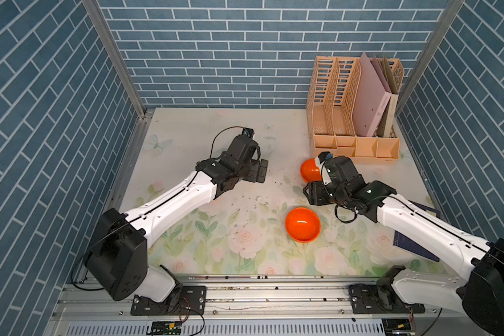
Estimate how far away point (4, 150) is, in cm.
58.5
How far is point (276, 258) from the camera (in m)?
0.829
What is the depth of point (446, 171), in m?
0.947
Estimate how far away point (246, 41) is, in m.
1.003
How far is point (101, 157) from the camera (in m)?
0.960
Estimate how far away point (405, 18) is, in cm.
94.1
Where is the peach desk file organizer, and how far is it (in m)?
(398, 69), 1.045 m
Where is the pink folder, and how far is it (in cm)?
(374, 97), 89.5 cm
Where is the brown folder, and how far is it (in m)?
(385, 129), 0.988 m
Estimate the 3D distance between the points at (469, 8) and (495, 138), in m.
0.422
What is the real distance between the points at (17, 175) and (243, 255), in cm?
62.3
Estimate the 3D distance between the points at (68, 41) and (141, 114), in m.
0.496
